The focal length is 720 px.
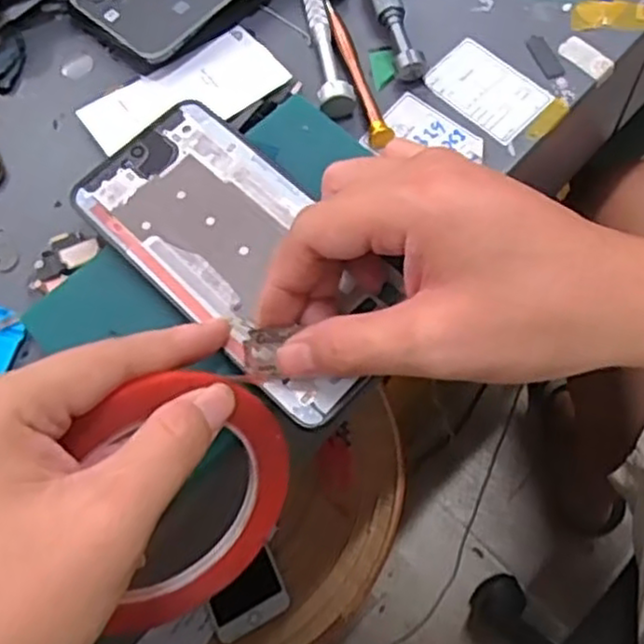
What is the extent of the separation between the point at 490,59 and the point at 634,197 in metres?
0.28

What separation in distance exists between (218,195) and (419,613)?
30.88 inches

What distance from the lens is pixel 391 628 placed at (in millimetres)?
960

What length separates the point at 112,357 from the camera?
25.7cm

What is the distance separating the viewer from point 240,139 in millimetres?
342

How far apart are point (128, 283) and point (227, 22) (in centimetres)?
16.6

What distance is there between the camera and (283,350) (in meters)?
0.29

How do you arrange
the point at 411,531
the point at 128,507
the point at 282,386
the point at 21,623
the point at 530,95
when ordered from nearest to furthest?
the point at 21,623 < the point at 128,507 < the point at 282,386 < the point at 530,95 < the point at 411,531

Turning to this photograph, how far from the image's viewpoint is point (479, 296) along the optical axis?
0.766ft

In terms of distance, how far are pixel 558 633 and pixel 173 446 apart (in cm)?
82.2

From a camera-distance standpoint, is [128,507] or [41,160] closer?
[128,507]

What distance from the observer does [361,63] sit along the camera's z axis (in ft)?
1.24

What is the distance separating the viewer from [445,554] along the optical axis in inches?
38.60

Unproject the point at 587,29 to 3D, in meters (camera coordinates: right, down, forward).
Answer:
(0.144, -0.158, 0.367)

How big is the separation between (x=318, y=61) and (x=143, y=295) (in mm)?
154

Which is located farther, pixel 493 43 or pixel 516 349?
pixel 493 43

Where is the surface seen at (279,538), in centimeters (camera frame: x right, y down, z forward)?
(-4.1, 21.7, 77.0)

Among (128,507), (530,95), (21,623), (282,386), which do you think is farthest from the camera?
(530,95)

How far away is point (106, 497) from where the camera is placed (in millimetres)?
225

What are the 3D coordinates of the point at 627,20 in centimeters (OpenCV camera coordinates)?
(16.5, -16.3, 36.5)

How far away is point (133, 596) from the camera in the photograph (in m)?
0.30

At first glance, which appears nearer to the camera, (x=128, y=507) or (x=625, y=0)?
(x=128, y=507)

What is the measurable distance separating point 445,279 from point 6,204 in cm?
24.1
